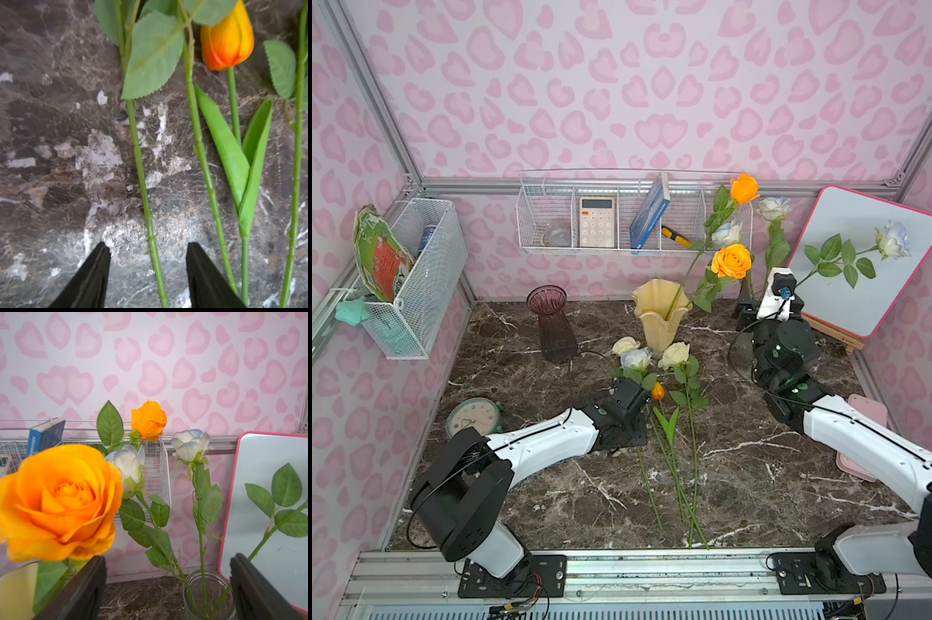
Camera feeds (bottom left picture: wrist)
You point straight at the whiteboard located at <307, 568> after moving 0.302 meters to the right and 0.258 meters down.
The scene depth at the whiteboard located at <307, 568> is 0.367 meters.
